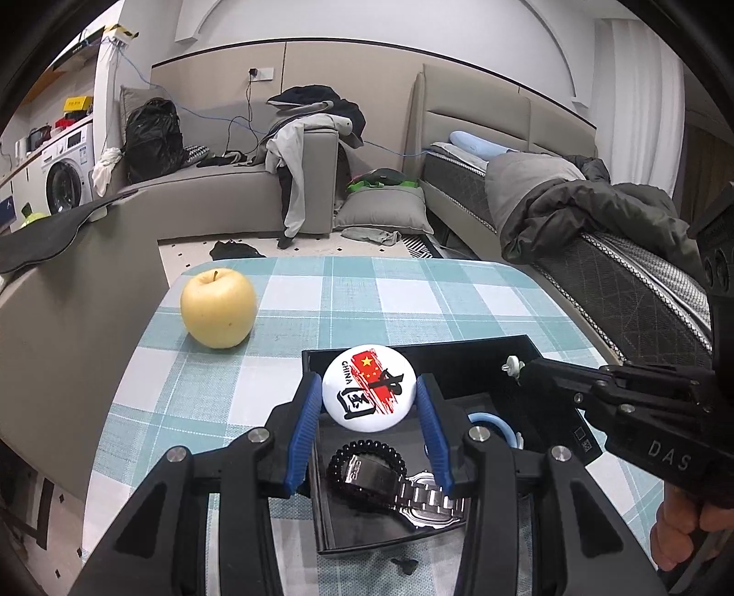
The sofa at pixel column 230, row 193 is farther from the camera than the yellow apple at pixel column 218, row 308 by 84.1 centimetres.
The Euclidean distance from the steel watch at pixel column 413, row 495 to the yellow apple at pixel column 218, row 308 measures 20.4 centimetres.
The depth of the bed at pixel column 574, row 206 is 53.4 centimetres.
When pixel column 298, row 224 and the steel watch at pixel column 413, row 495 are compared by camera distance, the farther is pixel column 298, row 224.
Relative to the camera, the checked tablecloth at pixel column 413, row 294 is deeper than the round white badge at pixel column 369, row 394 by 24.5 centimetres.
Between pixel column 233, row 111 and the black box at pixel column 459, row 355, the lens is nearest to the black box at pixel column 459, row 355.
